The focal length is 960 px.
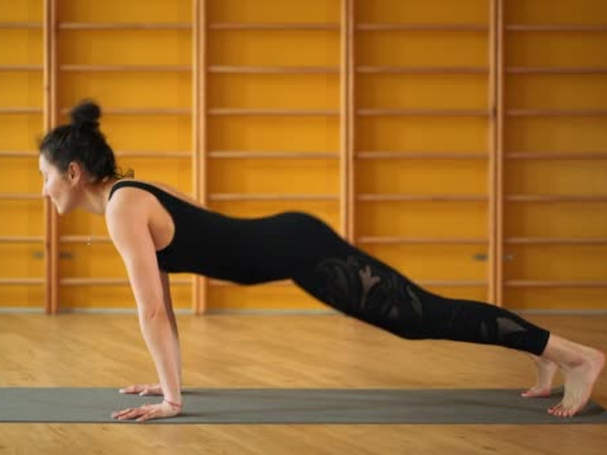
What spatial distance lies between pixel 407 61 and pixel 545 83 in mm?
884

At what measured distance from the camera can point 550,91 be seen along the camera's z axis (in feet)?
20.3

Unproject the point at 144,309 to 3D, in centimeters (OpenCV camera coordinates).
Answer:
(-43, 22, 257)

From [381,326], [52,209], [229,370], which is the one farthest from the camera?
[52,209]

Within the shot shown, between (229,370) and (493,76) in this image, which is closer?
(229,370)

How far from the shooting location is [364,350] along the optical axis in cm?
437

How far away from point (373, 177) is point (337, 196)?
0.30 metres

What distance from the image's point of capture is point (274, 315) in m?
6.02

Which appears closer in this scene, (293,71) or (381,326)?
(381,326)

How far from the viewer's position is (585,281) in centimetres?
612

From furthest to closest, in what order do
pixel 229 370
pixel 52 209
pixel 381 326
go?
pixel 52 209 → pixel 229 370 → pixel 381 326

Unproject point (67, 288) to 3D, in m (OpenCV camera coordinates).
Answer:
(-1.51, 0.39, 6.13)

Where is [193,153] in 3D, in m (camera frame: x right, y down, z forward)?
(-0.68, -0.46, 5.99)

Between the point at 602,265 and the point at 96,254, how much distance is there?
3222 mm

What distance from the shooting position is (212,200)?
608 centimetres

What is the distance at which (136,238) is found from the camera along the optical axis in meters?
2.50

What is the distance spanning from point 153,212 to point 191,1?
12.8ft

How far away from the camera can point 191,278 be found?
6037 millimetres

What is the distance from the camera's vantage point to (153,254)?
2528 millimetres

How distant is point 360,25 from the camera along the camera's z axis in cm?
604

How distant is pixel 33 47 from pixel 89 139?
3.76 m

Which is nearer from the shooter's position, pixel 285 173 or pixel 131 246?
pixel 131 246

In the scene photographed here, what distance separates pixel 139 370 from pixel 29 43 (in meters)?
3.14
